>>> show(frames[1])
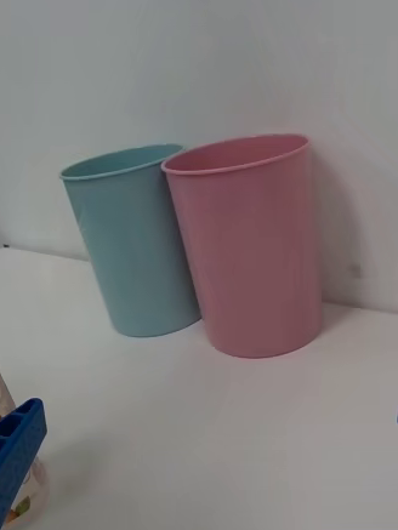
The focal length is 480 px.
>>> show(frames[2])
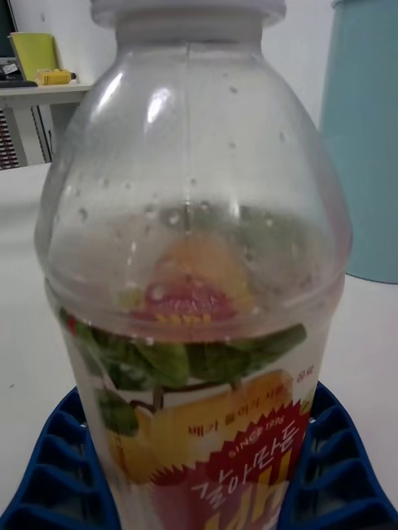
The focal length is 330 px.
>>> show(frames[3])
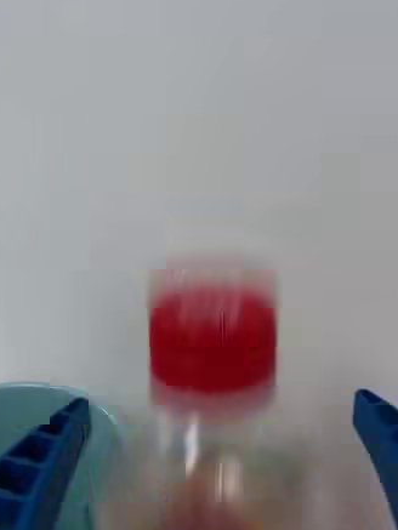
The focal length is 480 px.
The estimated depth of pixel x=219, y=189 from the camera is 8.1 inches.
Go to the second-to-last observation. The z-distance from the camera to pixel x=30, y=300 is 11.6 inches.
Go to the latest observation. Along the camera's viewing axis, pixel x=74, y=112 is 10.3 inches out.
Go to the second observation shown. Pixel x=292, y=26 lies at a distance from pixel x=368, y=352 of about 19.0 inches.
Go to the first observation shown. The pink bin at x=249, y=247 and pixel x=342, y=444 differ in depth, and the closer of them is pixel x=342, y=444.
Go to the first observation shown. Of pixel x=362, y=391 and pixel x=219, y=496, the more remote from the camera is pixel x=362, y=391.
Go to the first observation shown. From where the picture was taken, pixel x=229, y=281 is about 20.1 inches away.
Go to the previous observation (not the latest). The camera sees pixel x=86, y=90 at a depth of 56.4 inches.
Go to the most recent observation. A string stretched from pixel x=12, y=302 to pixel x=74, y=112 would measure 7.4 inches.
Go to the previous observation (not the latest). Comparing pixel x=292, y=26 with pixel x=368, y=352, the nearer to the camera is pixel x=368, y=352.
